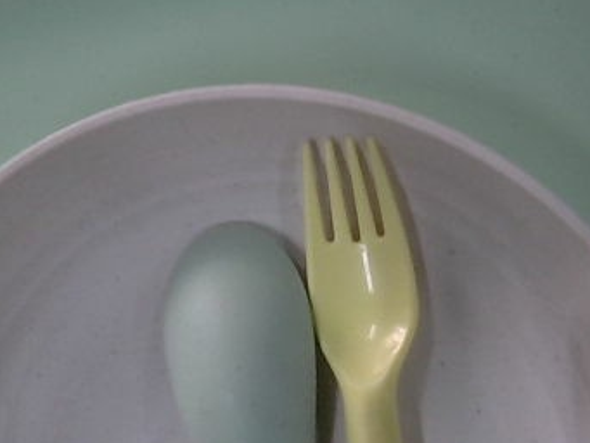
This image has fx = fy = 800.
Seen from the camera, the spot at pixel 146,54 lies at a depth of 0.207 m.
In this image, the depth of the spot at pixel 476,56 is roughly 0.191 m.
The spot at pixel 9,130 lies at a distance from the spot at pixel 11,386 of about 0.065 m.
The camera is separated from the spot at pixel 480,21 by 0.191 m.
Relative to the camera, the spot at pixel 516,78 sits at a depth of 0.189 m.
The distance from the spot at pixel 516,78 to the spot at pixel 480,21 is 0.016 m.
